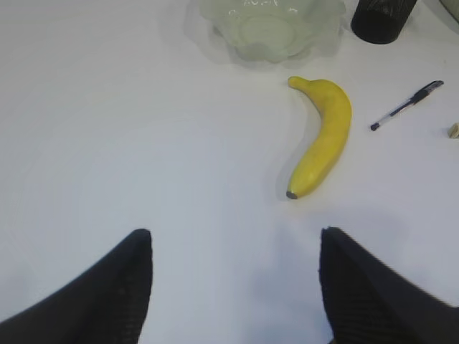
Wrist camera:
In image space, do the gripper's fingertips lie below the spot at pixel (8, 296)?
No.
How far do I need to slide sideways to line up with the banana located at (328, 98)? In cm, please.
That's 12.3 centimetres to the right.
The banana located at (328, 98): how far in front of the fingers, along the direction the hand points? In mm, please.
Something like 358 millimetres.
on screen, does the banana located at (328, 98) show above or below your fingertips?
The banana located at (328, 98) appears above the fingertips in the photo.
